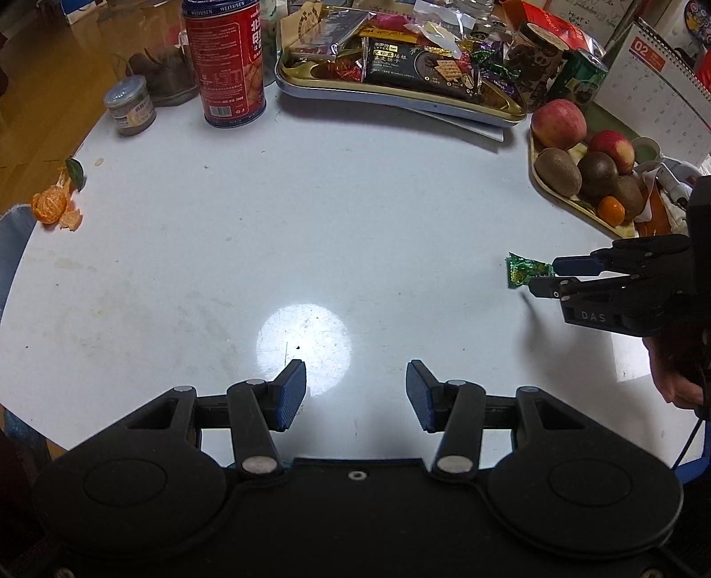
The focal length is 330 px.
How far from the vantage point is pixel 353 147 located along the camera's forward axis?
1.061ft

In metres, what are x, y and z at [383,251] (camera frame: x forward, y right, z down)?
(0.283, 0.021, -0.032)

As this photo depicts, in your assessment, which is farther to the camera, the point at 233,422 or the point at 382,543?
the point at 233,422

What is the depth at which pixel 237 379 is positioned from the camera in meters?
0.229

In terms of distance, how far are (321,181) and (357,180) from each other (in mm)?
34

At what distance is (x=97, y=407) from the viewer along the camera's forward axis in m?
0.199

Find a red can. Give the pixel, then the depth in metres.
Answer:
(225, 62), 0.238 metres

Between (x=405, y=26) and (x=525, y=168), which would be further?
(x=525, y=168)

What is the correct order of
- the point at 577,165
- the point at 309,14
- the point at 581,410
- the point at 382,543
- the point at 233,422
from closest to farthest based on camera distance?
the point at 382,543 < the point at 233,422 < the point at 581,410 < the point at 309,14 < the point at 577,165

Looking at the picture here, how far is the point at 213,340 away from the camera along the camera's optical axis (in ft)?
0.778

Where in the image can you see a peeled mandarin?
(51,205)

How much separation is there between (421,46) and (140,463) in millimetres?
416

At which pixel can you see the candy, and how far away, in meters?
[527,271], 0.284 meters

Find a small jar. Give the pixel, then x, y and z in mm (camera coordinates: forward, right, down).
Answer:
[131, 107], at (266, -256, -205)

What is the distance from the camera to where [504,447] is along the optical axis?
23.0 cm

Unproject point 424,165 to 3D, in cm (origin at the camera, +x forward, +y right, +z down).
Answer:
(32.7, 6.8, -13.0)

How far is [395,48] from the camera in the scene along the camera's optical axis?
0.928 feet

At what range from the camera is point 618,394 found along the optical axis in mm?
263

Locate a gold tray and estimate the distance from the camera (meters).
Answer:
(400, 96), 0.300 meters

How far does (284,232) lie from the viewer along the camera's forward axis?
278mm

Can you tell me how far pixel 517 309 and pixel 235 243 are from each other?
258mm

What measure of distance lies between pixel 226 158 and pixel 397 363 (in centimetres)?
25.6
